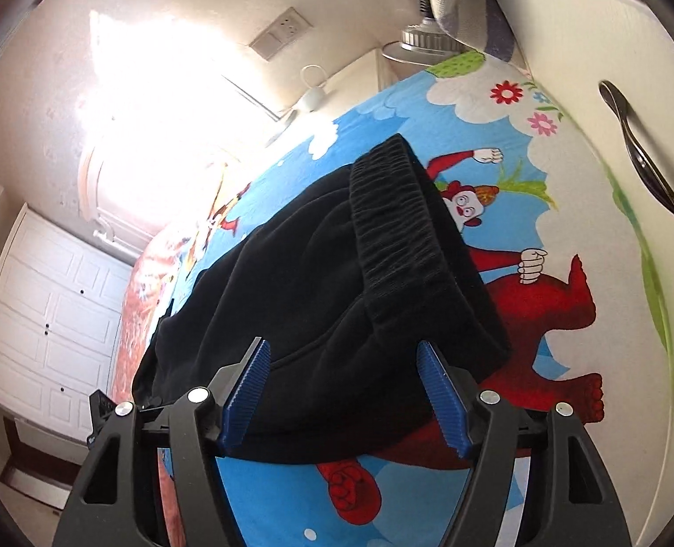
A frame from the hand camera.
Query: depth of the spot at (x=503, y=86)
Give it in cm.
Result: 18.7
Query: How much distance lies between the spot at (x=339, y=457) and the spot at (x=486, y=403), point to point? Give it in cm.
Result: 14.3
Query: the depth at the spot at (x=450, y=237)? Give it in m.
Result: 0.159
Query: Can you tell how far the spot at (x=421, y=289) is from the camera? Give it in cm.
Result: 12.2
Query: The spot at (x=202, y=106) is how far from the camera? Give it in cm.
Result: 69.6
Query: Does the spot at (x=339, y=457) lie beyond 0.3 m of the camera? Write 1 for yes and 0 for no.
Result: 0
